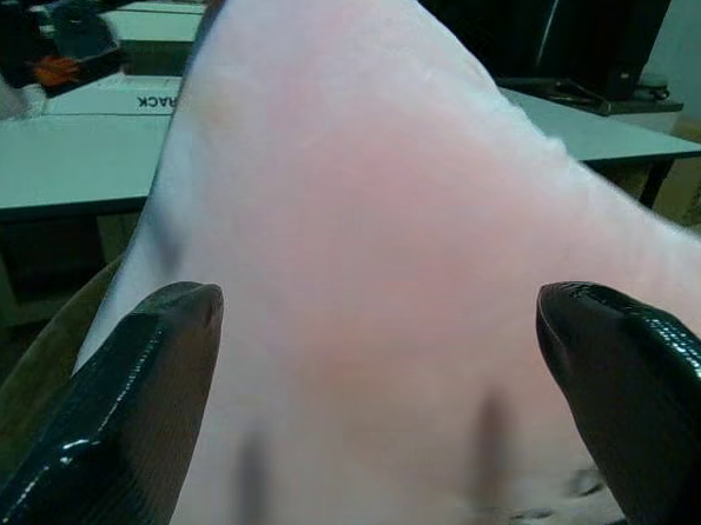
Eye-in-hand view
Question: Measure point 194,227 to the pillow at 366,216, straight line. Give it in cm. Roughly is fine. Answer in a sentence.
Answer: The actual distance between point 194,227 and the pillow at 366,216 is close to 7 centimeters.

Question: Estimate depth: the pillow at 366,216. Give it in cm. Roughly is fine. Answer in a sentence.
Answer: The pillow at 366,216 lies at roughly 17 centimeters from the camera.

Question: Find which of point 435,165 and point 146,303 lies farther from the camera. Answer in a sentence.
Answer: Checking point 435,165 against point 146,303, the farther from the camera turns out to be point 435,165.

